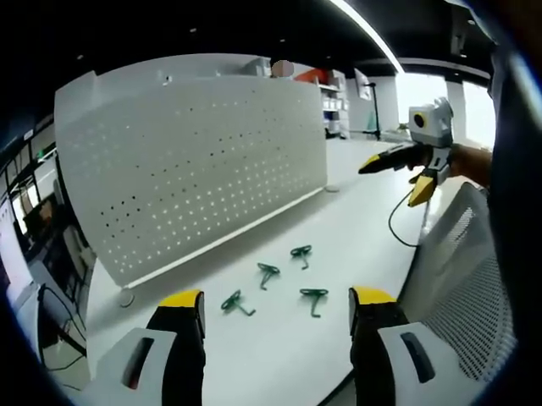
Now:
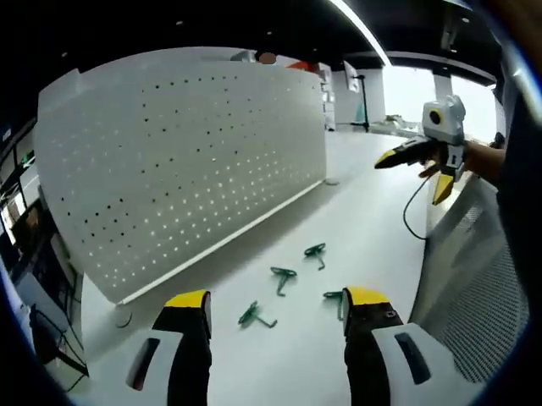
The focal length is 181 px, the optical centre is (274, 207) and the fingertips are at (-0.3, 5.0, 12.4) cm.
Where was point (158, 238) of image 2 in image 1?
[164, 233]
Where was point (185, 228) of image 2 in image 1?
[187, 225]
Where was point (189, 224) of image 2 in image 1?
[191, 222]
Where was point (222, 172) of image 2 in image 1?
[222, 178]
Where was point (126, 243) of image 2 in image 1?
[135, 234]
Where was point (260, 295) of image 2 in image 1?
[244, 287]
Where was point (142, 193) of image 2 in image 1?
[151, 193]
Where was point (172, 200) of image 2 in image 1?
[177, 200]
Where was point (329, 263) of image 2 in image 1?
[313, 264]
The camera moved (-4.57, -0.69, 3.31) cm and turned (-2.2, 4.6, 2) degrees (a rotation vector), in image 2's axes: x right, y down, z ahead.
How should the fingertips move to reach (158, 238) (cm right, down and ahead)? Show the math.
In image 1: (164, 233)
Lens distortion: too large to triangulate
Estimated depth ≈ 26.8 cm
Right of the camera ≈ -20.4 cm
Down from the camera ≈ 5.6 cm
Offset = (right, down, depth) - fingertips = (-20.4, 5.6, 26.8) - (-0.3, 5.0, 12.4) = (-20.1, 0.6, 14.4) cm
Between the fingers? no
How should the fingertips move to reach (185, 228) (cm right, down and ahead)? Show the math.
In image 1: (187, 225)
Lens distortion: small
Without the rotation = (187, 225) rotated by (2.2, -4.6, -2) degrees = (169, 222)
Disparity in x = 169 - 185 = -16 px
Pixels from centre = 169 - 274 = -105 px
Depth = (focal length * move right - pixels from centre * move ahead) / disparity = (181 * (-4.57) - (-105) * 3.31) / (-16) = (-827.17 - (-347.55)) / (-16) = -479.62 / (-16) = 30.0 cm
Right of the camera ≈ -16.3 cm
Down from the camera ≈ 3.9 cm
Offset = (right, down, depth) - fingertips = (-16.3, 3.9, 30.0) - (-0.3, 5.0, 12.4) = (-16.0, -1.1, 17.6) cm
Between the fingers? no
